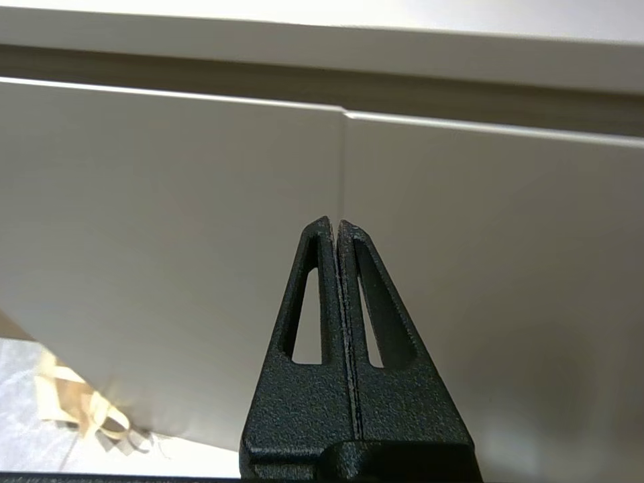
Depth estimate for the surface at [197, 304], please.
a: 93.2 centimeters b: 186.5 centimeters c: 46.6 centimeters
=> c
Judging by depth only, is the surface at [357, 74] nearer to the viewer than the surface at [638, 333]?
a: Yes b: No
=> a
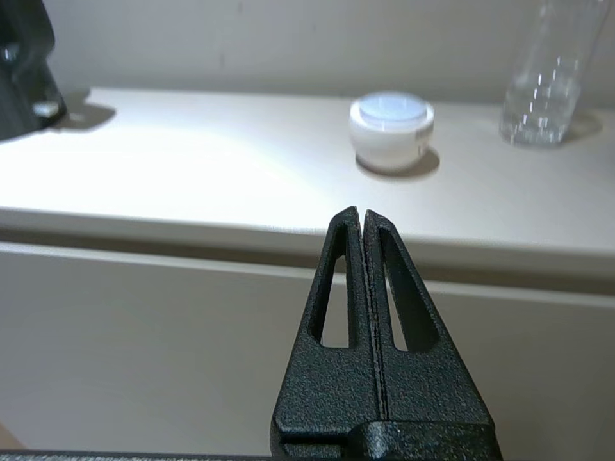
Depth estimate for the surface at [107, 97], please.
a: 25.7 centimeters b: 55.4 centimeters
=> b
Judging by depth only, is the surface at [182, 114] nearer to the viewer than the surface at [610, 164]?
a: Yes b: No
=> b
